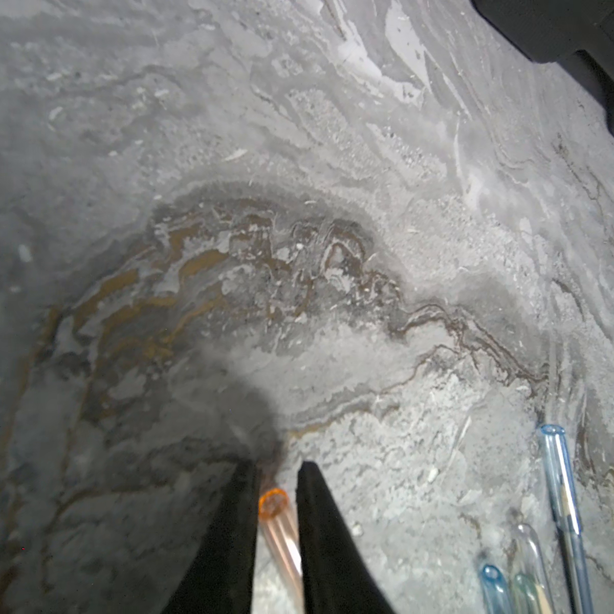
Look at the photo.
<question>Please state the horizontal and vertical adjustment that aligns the gripper's axis with the empty orange cover at x=272, y=505. Use centimetres.</question>
<answer>0.2 to the left; 0.9 down</answer>
